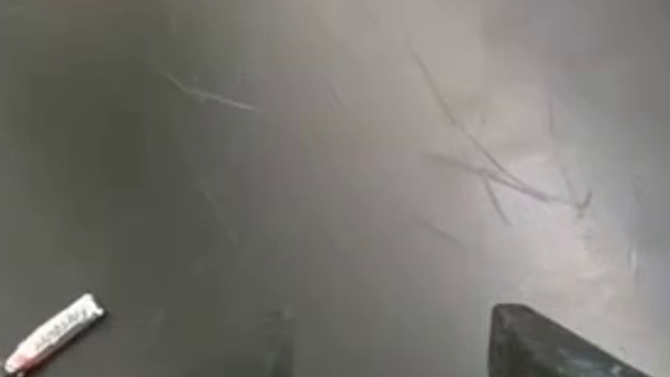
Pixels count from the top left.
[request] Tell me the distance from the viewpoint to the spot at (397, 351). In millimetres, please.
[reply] About 274 mm from the camera.
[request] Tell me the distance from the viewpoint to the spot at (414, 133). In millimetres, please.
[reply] About 299 mm from the camera.
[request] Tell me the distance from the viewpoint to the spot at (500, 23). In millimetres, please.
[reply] About 308 mm from the camera.
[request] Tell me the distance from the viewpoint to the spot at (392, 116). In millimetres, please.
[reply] About 303 mm from the camera.
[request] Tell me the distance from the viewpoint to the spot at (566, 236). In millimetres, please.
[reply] About 277 mm from the camera.
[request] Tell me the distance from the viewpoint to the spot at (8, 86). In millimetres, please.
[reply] About 339 mm from the camera.
